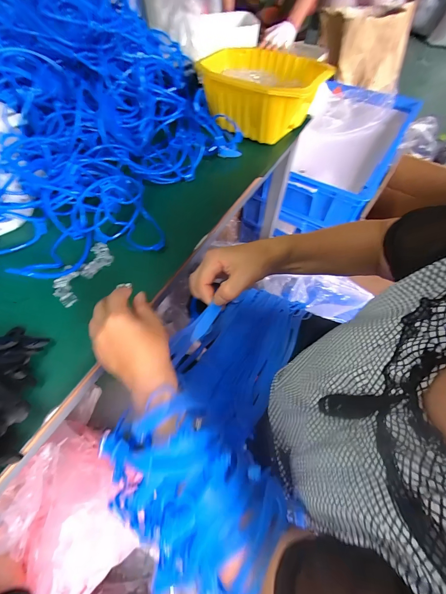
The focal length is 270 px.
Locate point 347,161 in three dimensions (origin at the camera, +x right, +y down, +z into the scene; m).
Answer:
(0.486, -0.537, 1.088)

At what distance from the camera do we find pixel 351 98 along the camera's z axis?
1.089m

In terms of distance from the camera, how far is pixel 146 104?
524 millimetres

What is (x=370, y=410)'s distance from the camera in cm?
24.8

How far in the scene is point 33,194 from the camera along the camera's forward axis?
0.464 m

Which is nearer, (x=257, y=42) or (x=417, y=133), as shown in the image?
(x=257, y=42)

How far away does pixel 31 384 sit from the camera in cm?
31.9

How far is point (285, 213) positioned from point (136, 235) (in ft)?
2.061

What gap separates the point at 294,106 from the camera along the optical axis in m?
0.514

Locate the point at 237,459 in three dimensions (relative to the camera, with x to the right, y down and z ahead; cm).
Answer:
(1.3, 16.3, 27.6)

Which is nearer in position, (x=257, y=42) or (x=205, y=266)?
(x=205, y=266)

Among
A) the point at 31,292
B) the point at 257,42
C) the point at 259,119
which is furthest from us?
the point at 257,42

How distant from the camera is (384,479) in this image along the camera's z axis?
0.211 m

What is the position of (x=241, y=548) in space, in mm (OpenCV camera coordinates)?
(14, 204, 227)

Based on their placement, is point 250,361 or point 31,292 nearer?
point 31,292

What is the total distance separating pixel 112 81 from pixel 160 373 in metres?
0.536

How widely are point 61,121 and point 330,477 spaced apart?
0.670 m

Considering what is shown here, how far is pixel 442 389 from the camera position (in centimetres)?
19.7

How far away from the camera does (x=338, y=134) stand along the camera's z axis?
98.2 centimetres

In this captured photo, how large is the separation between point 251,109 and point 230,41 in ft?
2.595

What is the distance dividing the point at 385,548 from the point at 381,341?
15.9 cm

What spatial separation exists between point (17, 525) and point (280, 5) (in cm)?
198.8

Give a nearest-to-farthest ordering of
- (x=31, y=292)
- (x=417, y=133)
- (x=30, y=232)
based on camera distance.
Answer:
(x=31, y=292)
(x=30, y=232)
(x=417, y=133)
